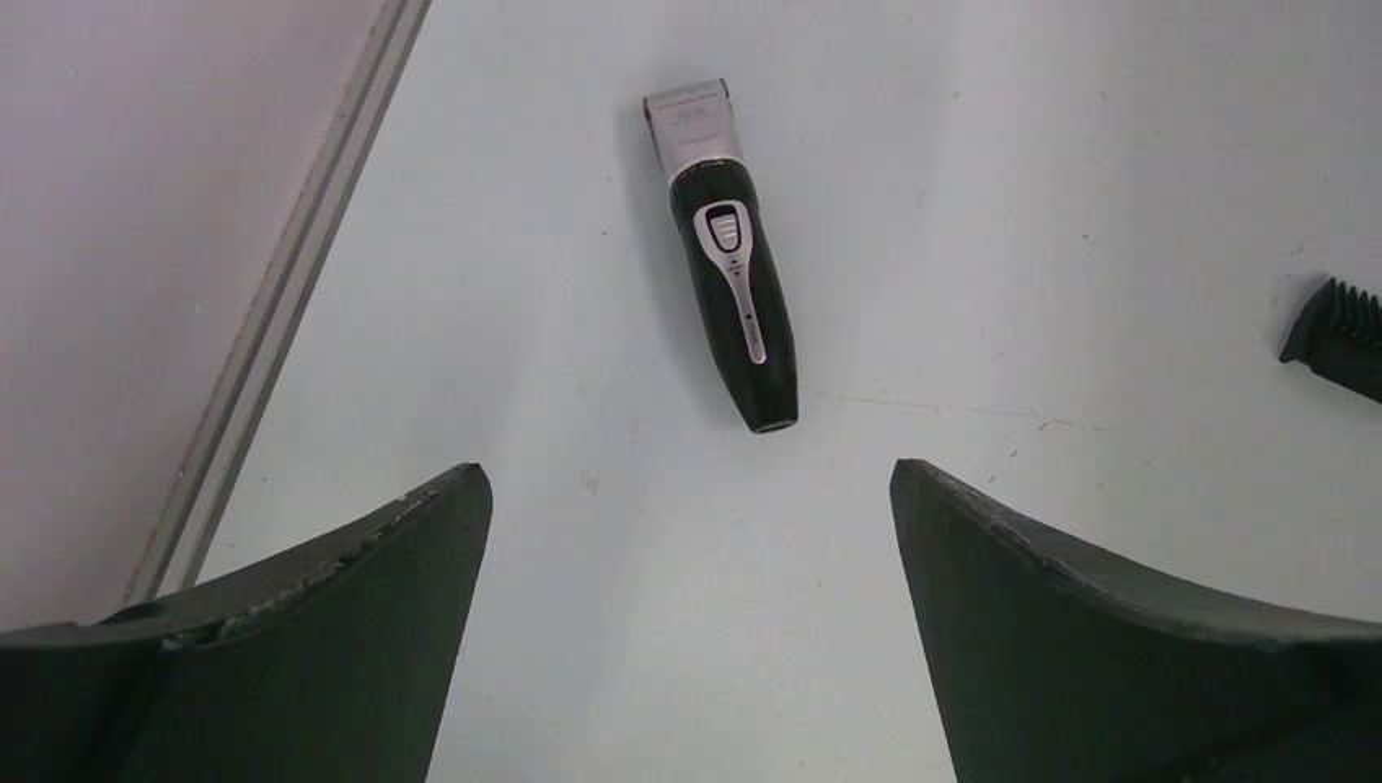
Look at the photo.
(1) Were the photo printed and hung upside down on a wall, which of the hair clipper or the black comb attachment would be seen nearer the floor?
Solution: The hair clipper.
(2) To push the hair clipper away from the black comb attachment, should I put my hand on the left or right side of the hair clipper, as seen from the camera?
Solution: Right.
(3) If the column index for the hair clipper were accidentally copied from the black comb attachment, would it be too large or too small, with columns numbered left to right?
Solution: Too large.
